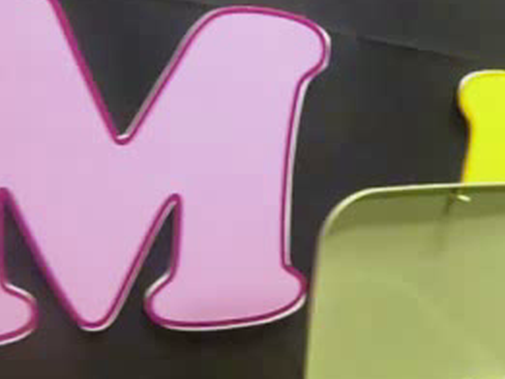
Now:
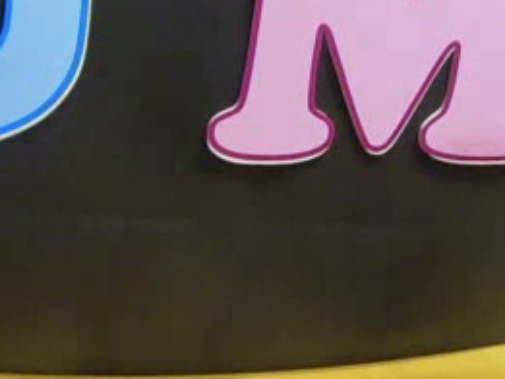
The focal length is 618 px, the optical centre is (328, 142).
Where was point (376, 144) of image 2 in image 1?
[91, 319]
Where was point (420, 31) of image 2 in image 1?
[128, 185]
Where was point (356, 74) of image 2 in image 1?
[53, 242]
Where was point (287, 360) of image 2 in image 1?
out of view
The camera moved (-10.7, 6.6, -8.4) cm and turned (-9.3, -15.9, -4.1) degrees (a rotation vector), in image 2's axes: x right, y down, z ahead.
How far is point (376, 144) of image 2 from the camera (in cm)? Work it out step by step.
In image 1: (91, 319)
Lens distortion: too large to triangulate
Depth: about 56.6 cm
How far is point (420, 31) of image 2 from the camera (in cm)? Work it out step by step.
In image 1: (128, 185)
Lens distortion: too large to triangulate
Depth: about 54.8 cm
